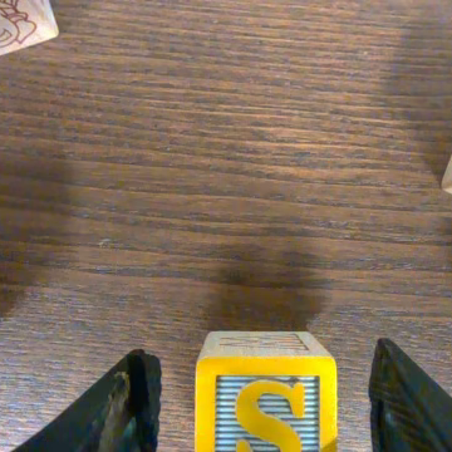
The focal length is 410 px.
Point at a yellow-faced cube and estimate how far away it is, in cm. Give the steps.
Location: (265, 371)
Edge pixels: (196, 391), (335, 391)
Size in pixels = 335 - 196 = 139 px
Actual size ≈ 2.7 cm
Distance from the camera = focal length * actual size / size in pixels = 410 * 2.7 / 139 = 8.0 cm
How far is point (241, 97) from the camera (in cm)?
12.4
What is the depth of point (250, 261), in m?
0.119
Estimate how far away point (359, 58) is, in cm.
12.7
